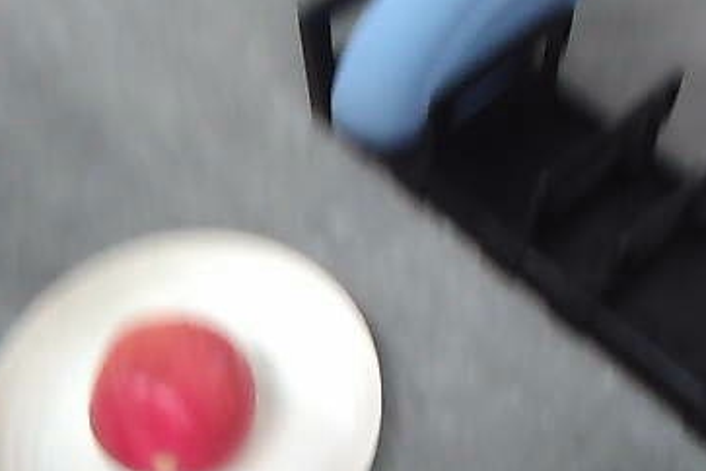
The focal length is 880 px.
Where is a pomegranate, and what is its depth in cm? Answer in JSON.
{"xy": [170, 398], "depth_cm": 38.6}
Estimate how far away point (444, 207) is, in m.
0.508
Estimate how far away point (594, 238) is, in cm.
49.3
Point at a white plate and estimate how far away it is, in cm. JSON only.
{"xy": [296, 466], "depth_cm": 44.4}
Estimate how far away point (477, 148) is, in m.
0.525
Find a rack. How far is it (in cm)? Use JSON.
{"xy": [646, 273], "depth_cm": 48.3}
